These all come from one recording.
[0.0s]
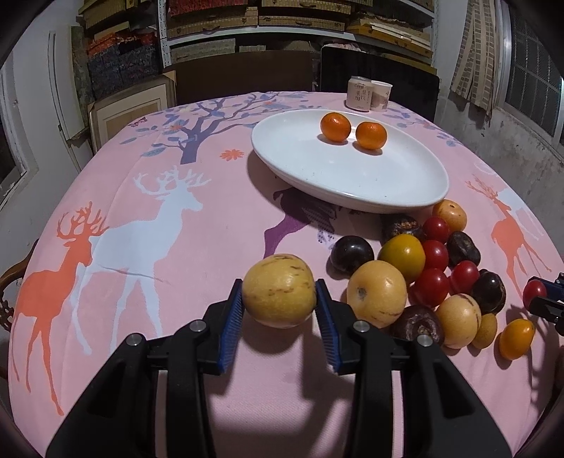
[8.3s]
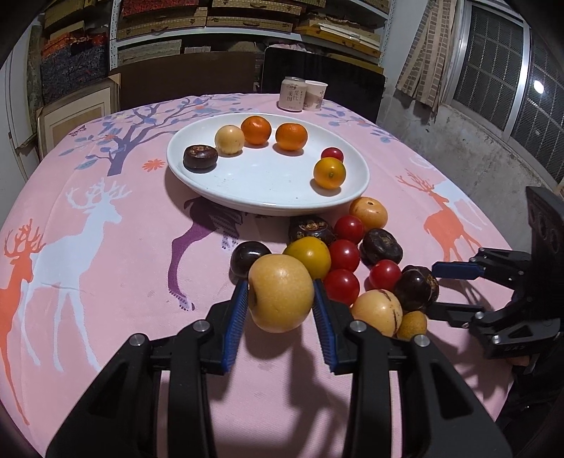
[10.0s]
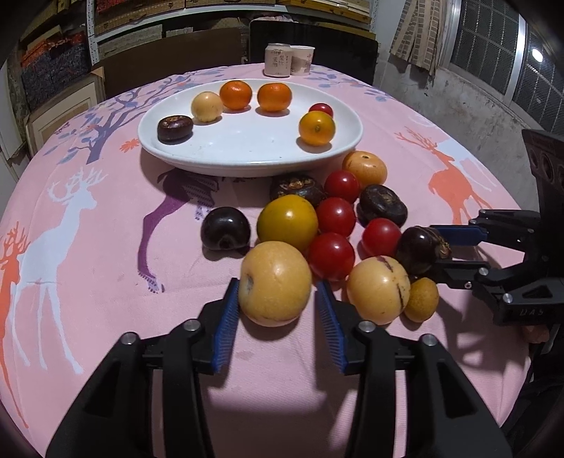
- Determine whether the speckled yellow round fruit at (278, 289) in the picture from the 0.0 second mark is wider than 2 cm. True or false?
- true
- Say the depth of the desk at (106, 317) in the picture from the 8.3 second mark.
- It's roughly 11.4 cm from the lens.
